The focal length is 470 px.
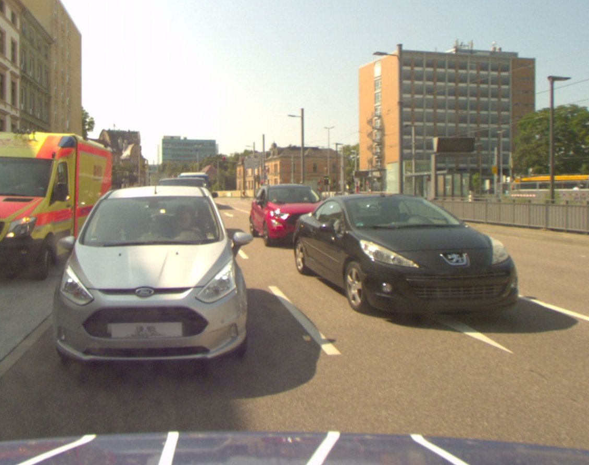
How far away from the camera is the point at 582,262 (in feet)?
40.3

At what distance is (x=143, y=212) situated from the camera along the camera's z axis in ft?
16.5

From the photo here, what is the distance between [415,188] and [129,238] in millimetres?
44385

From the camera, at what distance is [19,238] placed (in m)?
6.62

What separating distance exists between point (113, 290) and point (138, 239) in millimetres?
2058

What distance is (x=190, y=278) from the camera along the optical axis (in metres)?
4.01

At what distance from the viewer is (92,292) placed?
3619 mm

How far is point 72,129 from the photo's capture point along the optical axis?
5139cm

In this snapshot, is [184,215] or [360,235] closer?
[184,215]

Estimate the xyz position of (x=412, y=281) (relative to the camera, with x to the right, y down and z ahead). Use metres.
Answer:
(1.13, 0.50, 5.60)

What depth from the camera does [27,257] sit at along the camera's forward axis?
21.7 feet

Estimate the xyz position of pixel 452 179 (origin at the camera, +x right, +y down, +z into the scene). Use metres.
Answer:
(11.73, -4.40, 42.40)

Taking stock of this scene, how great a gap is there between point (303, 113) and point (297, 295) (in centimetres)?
3926

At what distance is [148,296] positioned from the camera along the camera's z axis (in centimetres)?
367

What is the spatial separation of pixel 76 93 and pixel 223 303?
5923 cm

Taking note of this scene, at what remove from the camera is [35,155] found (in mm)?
7799

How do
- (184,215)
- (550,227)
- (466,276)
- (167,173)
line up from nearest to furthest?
(184,215)
(466,276)
(550,227)
(167,173)

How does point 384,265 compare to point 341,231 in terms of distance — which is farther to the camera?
point 341,231

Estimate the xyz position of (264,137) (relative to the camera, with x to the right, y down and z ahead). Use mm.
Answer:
(-4780, -12856, 64176)

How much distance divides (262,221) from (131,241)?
7397 mm

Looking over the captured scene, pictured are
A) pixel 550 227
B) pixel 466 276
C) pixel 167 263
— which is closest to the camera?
pixel 167 263

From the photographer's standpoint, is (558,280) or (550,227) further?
(550,227)

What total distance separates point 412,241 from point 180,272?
3.06 m
